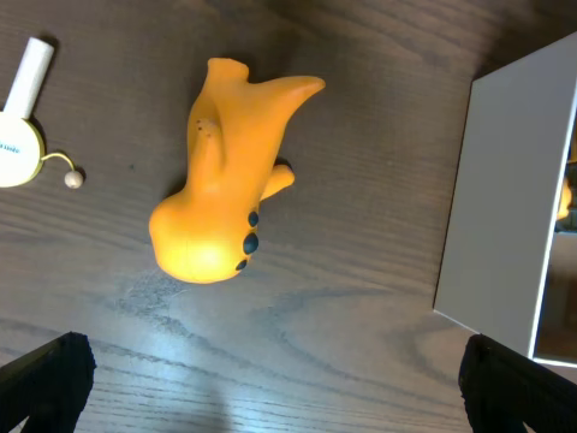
Operator: Find the distance between the spot at pixel [186, 108] and the camera. Roughly is fine. Answer in a sentence.
Robot: The spot at pixel [186, 108] is at a depth of 280 millimetres.
Operator: The spot at pixel [521, 303] and the spot at pixel [178, 300]: distance? Roughly is fine. Answer in a sentence.
Robot: As the crow flies, the spot at pixel [521, 303] to the spot at pixel [178, 300] is 221 millimetres.
Operator: Judge whether the spot at pixel [87, 327] lies more than 200 millimetres away from the camera. Return a boolean.
Robot: True
Operator: What's the camera depth reading for the spot at pixel [521, 303]? Roughly is fine. Answer in a sentence.
Robot: Looking through the camera, the spot at pixel [521, 303] is about 221 millimetres away.
